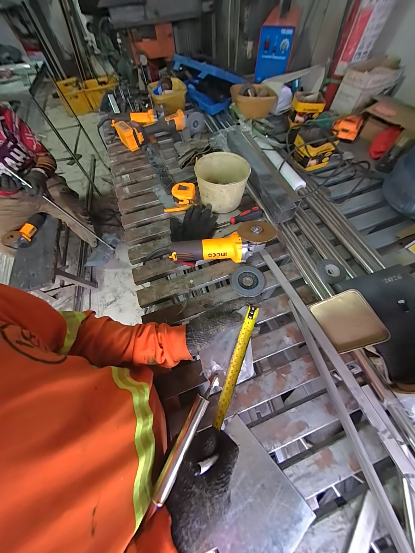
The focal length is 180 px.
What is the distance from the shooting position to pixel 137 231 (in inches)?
24.42

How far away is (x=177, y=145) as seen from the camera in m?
0.796

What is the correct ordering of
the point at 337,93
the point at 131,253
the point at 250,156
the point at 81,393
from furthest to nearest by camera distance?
the point at 337,93 > the point at 250,156 > the point at 131,253 > the point at 81,393

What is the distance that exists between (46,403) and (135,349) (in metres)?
0.176

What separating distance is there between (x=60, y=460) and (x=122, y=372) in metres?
0.176

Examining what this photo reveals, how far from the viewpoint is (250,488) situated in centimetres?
33.1

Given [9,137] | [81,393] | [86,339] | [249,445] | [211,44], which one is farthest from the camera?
[211,44]

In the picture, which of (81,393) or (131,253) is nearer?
(81,393)

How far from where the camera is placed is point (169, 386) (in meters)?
0.415

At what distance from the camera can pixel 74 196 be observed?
1300mm

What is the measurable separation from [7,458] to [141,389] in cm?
18.1

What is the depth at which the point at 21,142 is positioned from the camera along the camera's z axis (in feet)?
3.487

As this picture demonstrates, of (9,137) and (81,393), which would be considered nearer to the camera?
(81,393)

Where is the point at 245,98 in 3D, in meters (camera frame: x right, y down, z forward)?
(0.166, -0.770, 0.801)

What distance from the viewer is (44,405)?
0.163 meters

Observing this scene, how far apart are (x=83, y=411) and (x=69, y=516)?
0.072 m

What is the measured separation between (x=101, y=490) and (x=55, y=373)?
0.398 feet

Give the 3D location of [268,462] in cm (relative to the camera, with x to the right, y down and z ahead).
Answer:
(11.4, 34.8, 34.6)

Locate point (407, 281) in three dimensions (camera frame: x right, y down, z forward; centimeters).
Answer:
(45.0, 1.1, 41.6)

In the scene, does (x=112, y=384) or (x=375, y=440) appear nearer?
(x=112, y=384)

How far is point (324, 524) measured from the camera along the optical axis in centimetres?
31.0

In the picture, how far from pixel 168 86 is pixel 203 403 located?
1289mm

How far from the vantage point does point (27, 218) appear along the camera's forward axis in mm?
1249
